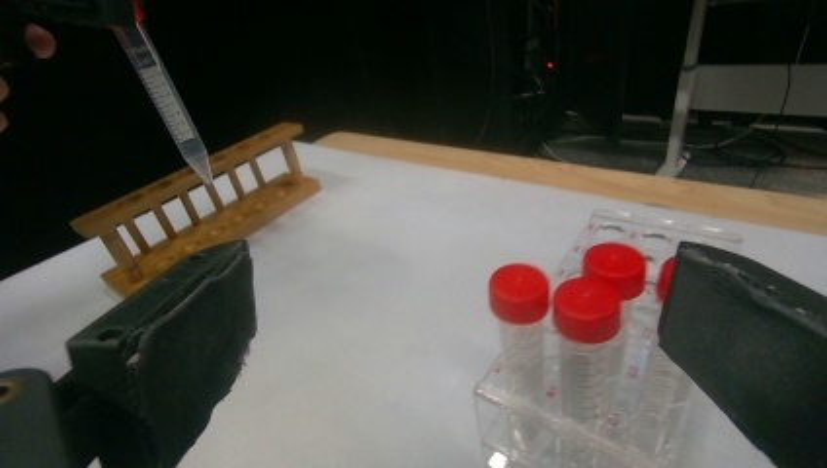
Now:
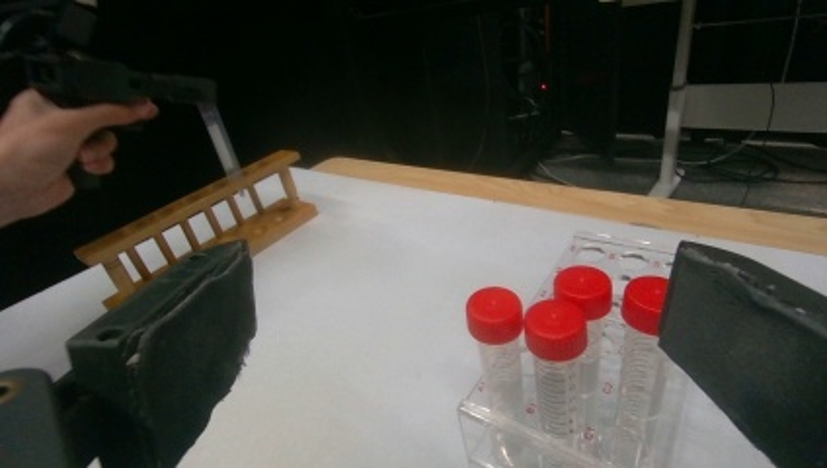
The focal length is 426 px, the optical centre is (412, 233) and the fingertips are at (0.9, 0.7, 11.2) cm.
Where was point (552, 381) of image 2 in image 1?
[579, 364]
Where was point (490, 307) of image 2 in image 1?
[515, 284]
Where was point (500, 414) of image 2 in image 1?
[518, 396]
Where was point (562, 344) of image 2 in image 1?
[594, 325]
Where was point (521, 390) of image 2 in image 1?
[542, 373]
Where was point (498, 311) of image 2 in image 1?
[523, 289]
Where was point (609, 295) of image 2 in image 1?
[643, 274]
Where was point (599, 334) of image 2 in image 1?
[628, 316]
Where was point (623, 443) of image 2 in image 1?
[646, 429]
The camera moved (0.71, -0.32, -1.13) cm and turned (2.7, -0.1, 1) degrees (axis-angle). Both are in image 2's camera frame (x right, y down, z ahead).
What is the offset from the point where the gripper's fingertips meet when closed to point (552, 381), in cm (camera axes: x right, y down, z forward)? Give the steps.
Same point in image 1: (579, 364)
Lens distortion: small
Corrected for the turn = (579, 364) rotated by (-2.7, 0.1, -1) degrees = (585, 383)
Disparity in x = 585 − 552 = 33 px
Pixels from centre = 585 − 412 = 173 px
Depth = (focal length × move right − pixels from centre × move ahead) / disparity = (426 × 0.71 − 173 × (-1.13)) / 33 = (302.46 − (-195.49)) / 33 = 497.95 / 33 = 15.1 cm
Right of the camera = (x − centre x) × depth / focal length = (552 − 412) × 15.1 / 426 = 5.0 cm
Down from the camera = (y − centre y) × depth / focal length = (381 − 233) × 15.1 / 426 = 5.2 cm
From the fingertips = (right, down, depth) − fingertips = (5.0, 5.2, 15.1) − (0.9, 0.7, 11.2) = (4.1, 4.5, 3.9) cm
Between the fingers? no
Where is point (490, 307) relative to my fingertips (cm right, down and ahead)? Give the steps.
Same point in image 1: (515, 284)
Lens distortion: small
Corrected for the turn = (515, 284) rotated by (-2.7, 0.1, -1) degrees = (518, 303)
Disparity in x = 518 − 490 = 28 px
Pixels from centre = 518 − 412 = 106 px
Depth = (focal length × move right − pixels from centre × move ahead) / disparity = (426 × 0.71 − 106 × (-1.13)) / 28 = (302.46 − (-119.78)) / 28 = 422.24 / 28 = 15.1 cm
Right of the camera = (x − centre x) × depth / focal length = (490 − 412) × 15.1 / 426 = 2.8 cm
Down from the camera = (y − centre y) × depth / focal length = (307 − 233) × 15.1 / 426 = 2.6 cm
From the fingertips = (right, down, depth) − fingertips = (2.8, 2.6, 15.1) − (0.9, 0.7, 11.2) = (1.9, 1.9, 3.9) cm
Between the fingers? no
